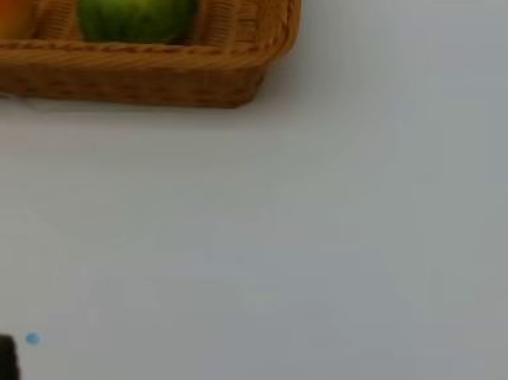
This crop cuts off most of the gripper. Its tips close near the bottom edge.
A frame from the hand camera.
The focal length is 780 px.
The forward offset of the light basket seen at <95, 79> from the gripper's fingertips along the gripper's axis is 39.7 centimeters.
Laterally, the light basket seen at <95, 79> lies away from the gripper tips by 12.2 centimeters to the left.
